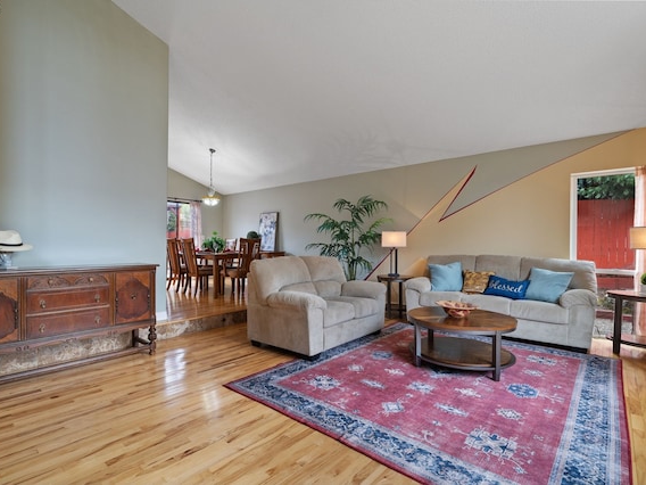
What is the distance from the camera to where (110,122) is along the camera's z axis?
3.53 metres

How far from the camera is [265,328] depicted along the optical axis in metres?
3.45

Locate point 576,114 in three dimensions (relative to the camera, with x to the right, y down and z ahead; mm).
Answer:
(2771, -1404, 3890)

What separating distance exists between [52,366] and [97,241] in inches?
48.0

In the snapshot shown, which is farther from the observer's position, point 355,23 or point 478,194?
point 478,194

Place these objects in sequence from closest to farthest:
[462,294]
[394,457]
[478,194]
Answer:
1. [394,457]
2. [462,294]
3. [478,194]

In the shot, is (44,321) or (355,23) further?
(355,23)

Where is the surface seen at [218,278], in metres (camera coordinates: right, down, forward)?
(-1.72, 0.59, 5.64)

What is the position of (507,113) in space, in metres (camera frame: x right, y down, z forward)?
(2.13, -1.49, 4.07)

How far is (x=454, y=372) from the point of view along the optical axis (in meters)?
2.94

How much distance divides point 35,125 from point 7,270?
4.46ft

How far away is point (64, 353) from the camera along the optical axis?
307 cm

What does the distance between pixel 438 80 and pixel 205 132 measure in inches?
156

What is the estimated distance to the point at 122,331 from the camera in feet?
10.4

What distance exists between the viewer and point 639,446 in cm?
194

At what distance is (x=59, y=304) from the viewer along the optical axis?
9.07 ft

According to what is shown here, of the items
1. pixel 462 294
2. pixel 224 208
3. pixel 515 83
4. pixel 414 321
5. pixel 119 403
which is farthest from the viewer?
pixel 224 208

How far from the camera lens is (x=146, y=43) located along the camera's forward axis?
385 centimetres

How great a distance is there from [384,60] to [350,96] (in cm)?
75

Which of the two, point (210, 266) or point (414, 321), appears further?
point (210, 266)

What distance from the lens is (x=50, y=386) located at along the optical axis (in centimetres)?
258

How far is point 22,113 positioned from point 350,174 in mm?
4698

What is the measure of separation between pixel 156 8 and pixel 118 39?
524mm
